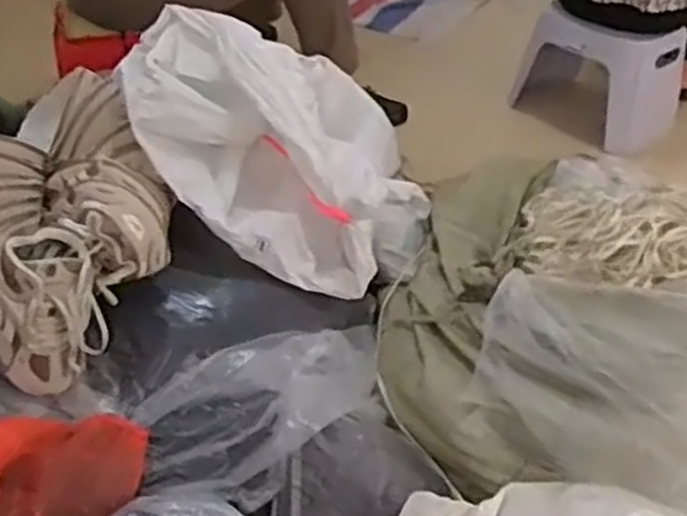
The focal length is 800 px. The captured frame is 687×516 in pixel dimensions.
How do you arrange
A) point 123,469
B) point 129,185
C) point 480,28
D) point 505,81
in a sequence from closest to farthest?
point 123,469 → point 129,185 → point 505,81 → point 480,28

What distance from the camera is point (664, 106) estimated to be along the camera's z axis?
6.311ft

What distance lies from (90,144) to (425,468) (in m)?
0.69

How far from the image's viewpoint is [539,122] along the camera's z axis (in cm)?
209.4

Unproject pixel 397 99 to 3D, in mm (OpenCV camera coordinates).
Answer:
(131, -395, 2043)

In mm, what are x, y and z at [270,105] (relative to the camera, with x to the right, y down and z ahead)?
(-112, -232, 1225)

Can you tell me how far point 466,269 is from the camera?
4.141 ft

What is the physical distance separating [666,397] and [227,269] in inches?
23.88

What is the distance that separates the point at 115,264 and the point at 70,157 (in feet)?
0.79

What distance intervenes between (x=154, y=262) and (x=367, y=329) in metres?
0.36

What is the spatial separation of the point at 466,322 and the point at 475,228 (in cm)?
20.4

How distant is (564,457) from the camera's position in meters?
1.07

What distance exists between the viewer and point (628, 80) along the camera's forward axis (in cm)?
182.3

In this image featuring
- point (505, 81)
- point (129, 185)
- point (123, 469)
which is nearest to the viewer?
point (123, 469)

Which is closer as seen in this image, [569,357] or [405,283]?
[569,357]

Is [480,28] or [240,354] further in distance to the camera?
[480,28]

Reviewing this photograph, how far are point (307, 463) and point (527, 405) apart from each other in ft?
1.00

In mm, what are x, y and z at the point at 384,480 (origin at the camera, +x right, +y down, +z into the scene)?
(52, 282, 1015)

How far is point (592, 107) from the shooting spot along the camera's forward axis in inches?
80.91

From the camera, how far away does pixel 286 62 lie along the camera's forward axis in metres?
1.23

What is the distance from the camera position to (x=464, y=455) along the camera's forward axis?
1.10 metres

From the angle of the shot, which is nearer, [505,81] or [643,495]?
[643,495]

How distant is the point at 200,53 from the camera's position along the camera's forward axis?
1241 millimetres
